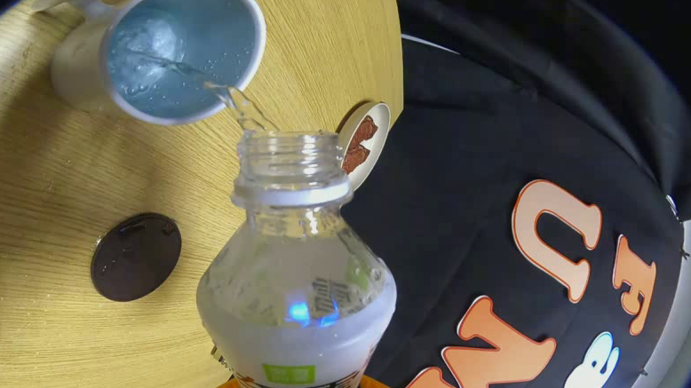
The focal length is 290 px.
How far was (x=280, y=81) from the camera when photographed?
274 mm

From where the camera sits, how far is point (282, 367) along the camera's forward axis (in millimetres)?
61

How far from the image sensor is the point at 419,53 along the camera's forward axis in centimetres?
85.8

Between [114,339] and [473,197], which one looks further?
[473,197]

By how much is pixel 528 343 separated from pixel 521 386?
0.399ft

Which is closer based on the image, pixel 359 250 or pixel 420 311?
pixel 359 250

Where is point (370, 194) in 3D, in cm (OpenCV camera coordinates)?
(5.9, 0.1, 67.6)

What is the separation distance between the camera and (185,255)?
271mm

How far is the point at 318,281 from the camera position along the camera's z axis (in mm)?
69

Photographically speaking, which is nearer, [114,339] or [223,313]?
[223,313]

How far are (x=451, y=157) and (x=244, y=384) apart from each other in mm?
714

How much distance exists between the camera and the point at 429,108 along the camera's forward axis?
2.526 feet

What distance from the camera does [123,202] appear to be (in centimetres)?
17.4

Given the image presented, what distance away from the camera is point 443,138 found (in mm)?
722

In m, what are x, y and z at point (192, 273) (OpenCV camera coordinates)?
(-0.180, 0.102, 0.296)

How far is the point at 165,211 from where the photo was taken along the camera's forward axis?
0.722ft

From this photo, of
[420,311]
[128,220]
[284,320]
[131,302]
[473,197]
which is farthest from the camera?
[473,197]

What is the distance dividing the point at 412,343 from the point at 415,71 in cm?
85.5

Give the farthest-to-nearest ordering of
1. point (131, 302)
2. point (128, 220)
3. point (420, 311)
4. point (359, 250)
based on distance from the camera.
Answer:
1. point (420, 311)
2. point (131, 302)
3. point (128, 220)
4. point (359, 250)

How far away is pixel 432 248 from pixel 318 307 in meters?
0.580

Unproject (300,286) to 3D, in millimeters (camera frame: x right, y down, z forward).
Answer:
(-11, 26, 67)

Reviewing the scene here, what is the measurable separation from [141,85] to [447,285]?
618 mm

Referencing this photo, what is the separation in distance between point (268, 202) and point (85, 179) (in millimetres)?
164
